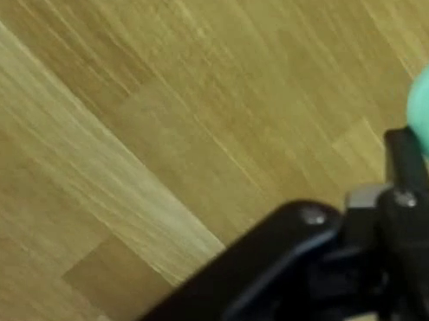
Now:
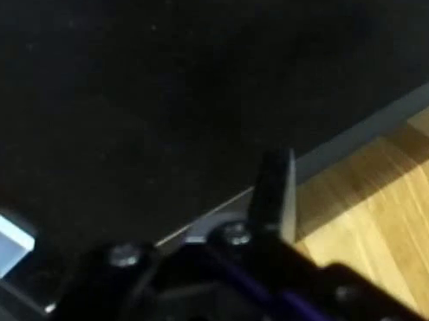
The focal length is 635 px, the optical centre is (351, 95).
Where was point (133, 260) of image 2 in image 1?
on the gripper
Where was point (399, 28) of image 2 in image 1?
out of view
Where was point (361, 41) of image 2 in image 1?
out of view
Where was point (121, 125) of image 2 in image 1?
out of view
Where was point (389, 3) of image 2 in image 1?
out of view
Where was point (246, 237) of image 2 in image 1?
on the gripper
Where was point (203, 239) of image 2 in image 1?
on the gripper
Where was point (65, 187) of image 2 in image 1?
out of view
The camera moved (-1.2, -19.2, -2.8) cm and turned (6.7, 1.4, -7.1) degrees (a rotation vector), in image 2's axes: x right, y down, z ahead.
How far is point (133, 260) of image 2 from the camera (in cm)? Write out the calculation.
Same point in image 1: it moves with the camera, so can't triangulate
Estimated depth ≈ 10.6 cm
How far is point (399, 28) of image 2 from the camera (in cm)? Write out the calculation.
Same point in image 1: out of view, so can't triangulate
Estimated depth ≈ 23.5 cm
